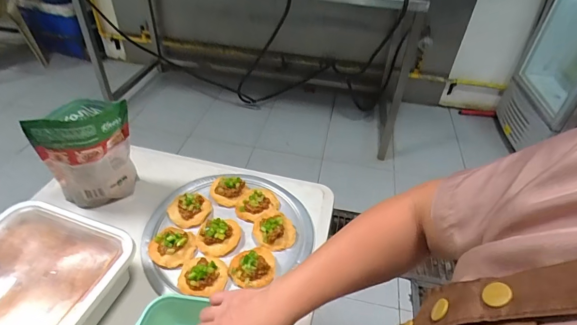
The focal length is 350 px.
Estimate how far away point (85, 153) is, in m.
0.63
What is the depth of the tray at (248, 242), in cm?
68.1
